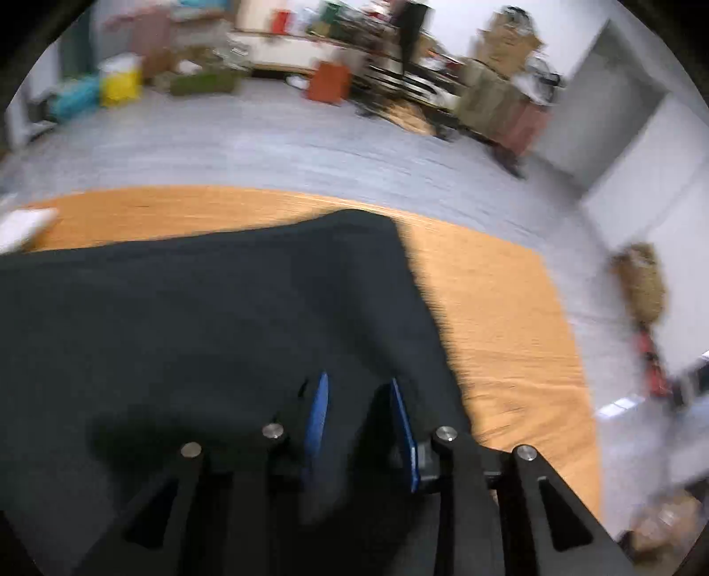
I need to know which of the grey floor at [309, 146] and the orange table at [509, 332] is farther from the camera. the grey floor
Do you think the black garment at [199, 319] or point [473, 145] is closer to the camera? the black garment at [199, 319]
Tell me the distance between the camera and point [351, 378]. ~135 mm
In this picture, how far from the camera is point [305, 434]? ~71 mm
